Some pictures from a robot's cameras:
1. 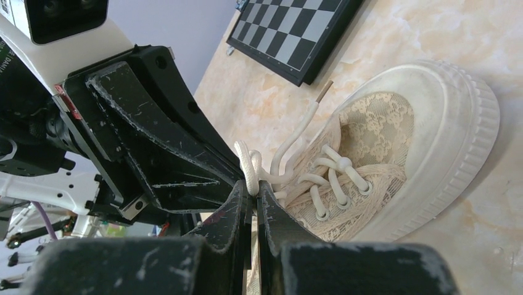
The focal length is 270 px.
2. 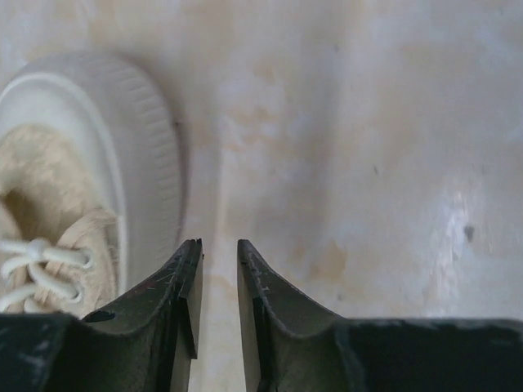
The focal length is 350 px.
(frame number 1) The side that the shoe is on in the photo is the right.
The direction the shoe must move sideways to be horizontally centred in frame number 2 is right.
